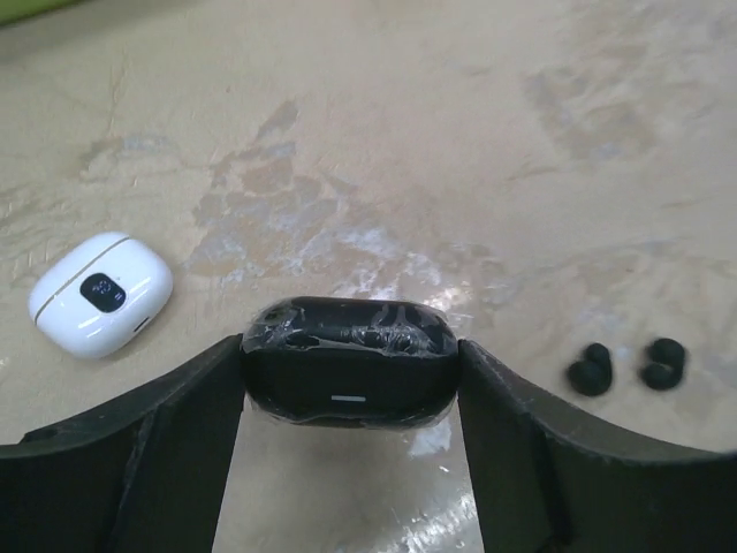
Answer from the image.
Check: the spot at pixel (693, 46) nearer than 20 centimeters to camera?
No.
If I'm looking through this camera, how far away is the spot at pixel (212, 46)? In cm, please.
26.7 centimeters.
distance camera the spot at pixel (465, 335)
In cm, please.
22.5 centimeters.
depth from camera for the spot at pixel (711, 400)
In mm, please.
230 millimeters.
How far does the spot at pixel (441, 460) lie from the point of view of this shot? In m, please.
0.203 meters.
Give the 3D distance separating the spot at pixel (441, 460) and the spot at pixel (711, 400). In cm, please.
14.8 centimeters.
